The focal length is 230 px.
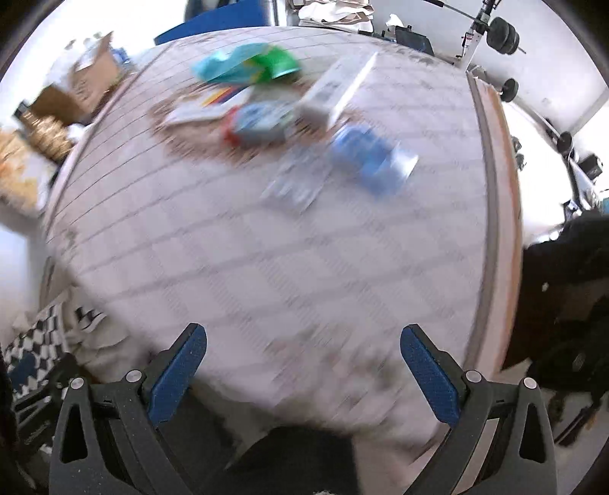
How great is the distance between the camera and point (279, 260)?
26.0cm

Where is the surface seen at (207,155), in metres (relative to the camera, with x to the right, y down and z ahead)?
(-0.137, -0.150, 0.298)

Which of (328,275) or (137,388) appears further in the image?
(328,275)

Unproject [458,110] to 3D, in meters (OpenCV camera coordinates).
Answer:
(0.286, -0.273, 0.298)

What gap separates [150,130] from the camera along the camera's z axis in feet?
1.067

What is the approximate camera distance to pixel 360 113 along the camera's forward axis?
29.9 cm

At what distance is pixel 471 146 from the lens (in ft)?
0.921

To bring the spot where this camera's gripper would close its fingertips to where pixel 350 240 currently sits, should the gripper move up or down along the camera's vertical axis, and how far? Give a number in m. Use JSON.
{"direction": "up", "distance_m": 0.057}

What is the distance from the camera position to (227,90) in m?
0.330

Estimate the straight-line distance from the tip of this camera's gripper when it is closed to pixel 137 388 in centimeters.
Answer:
9.3

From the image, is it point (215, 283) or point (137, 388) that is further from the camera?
point (215, 283)

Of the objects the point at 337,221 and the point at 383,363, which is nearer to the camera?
the point at 383,363

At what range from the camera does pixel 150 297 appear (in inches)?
10.19

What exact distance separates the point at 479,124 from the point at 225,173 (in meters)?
0.449

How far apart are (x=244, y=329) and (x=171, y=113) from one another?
40.3cm

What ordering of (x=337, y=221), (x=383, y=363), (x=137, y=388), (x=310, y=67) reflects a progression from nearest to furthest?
(x=137, y=388) < (x=383, y=363) < (x=337, y=221) < (x=310, y=67)

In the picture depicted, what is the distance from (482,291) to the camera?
0.238 m

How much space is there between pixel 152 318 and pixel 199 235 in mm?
125

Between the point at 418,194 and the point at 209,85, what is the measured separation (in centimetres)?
42.1

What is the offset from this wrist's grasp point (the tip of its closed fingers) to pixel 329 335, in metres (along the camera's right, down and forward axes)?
(0.028, 0.045, 0.112)

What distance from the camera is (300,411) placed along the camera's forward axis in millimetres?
225

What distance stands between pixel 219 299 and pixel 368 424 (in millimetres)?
228

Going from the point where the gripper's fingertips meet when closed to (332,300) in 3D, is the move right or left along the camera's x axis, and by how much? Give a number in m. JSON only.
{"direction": "right", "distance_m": 0.031}

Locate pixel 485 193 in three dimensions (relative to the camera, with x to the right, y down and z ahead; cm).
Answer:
(27.2, -9.8, 26.4)

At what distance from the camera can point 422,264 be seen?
0.251 m

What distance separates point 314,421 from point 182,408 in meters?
0.874

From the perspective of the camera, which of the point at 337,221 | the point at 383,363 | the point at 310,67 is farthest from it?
the point at 310,67
